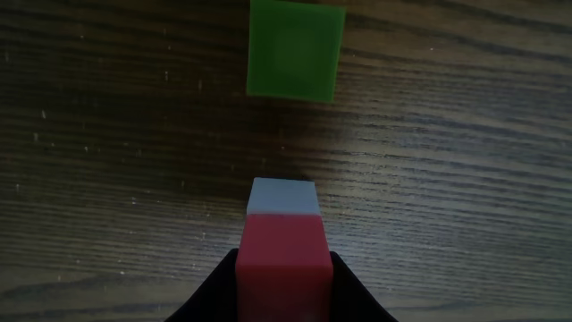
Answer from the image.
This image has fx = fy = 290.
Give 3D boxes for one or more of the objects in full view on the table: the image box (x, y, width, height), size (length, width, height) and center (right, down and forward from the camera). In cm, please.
- white block: [247, 178, 73, 38], [2.5, 0.4, 2.5], [-0.1, 1.3, 11.4] cm

